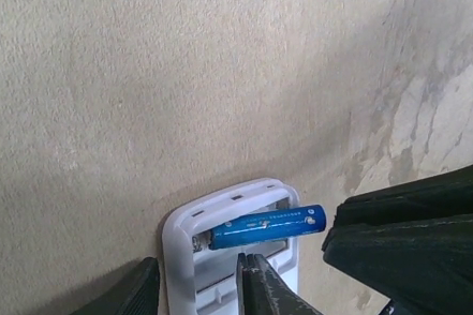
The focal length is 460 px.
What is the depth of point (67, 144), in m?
0.12
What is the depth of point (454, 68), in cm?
26.2
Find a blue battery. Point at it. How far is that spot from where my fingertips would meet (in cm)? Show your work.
Where the fingertips would meet: pixel (204, 261), depth ≈ 14.8 cm
Blue battery: pixel (274, 225), depth ≈ 15.8 cm
Forward = object depth − fingertip depth = 15.8 − 14.8 = 1.0 cm
Right of the fingertips ≈ 2.3 cm
Down from the fingertips ≈ -1.1 cm
Straight-line distance = √(forward² + right² + down²) = √(1.0² + 2.3² + (-1.1)²) = 2.7 cm
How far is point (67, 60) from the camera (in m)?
0.12
